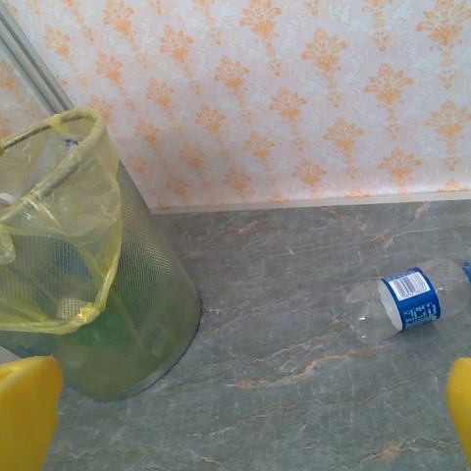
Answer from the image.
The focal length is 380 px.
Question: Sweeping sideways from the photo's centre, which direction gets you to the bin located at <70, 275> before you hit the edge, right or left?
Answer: left

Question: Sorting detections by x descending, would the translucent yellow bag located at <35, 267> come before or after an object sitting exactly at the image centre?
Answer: after

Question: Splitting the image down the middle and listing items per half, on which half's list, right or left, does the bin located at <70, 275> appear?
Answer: left

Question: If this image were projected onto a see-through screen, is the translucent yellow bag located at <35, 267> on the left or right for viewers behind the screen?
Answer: right

